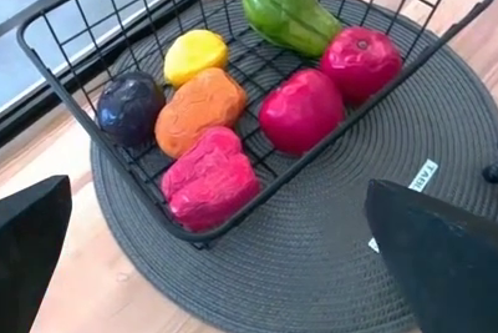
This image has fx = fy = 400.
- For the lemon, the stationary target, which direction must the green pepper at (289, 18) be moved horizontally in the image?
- left
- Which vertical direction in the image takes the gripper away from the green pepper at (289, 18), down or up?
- down
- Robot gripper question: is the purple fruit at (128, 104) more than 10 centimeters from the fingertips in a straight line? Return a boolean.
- true
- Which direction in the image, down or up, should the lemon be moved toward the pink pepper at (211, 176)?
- down
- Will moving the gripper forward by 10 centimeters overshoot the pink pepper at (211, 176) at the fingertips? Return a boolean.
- false
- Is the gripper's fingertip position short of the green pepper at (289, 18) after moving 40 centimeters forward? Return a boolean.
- false
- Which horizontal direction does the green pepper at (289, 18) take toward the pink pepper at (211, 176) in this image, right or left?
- left
